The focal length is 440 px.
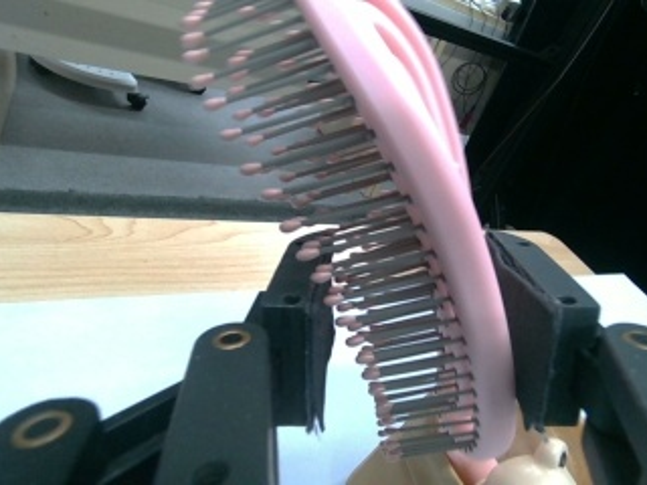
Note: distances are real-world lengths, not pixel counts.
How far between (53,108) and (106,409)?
5.333 feet

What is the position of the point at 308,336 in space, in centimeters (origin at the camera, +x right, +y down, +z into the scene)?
(-0.3, 1.7, 7.8)

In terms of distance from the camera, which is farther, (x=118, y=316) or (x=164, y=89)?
(x=164, y=89)

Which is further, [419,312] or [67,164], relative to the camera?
[67,164]

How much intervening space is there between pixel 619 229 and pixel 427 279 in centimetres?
138.3

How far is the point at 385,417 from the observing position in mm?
90

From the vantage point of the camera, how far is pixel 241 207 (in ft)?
4.676

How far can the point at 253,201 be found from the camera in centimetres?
146.5

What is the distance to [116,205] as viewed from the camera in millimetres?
1274

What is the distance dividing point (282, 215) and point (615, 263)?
3.365 ft

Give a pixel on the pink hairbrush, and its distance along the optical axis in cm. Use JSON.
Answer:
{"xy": [409, 233], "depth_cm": 8.1}

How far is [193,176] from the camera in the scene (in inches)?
57.53

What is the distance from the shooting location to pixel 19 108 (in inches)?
57.58

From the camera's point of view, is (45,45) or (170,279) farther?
(45,45)

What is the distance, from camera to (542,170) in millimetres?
1344

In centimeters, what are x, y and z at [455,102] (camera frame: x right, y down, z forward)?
(47.5, -50.4, 153.5)

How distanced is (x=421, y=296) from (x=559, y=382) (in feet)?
0.093

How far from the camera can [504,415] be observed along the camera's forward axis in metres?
0.081
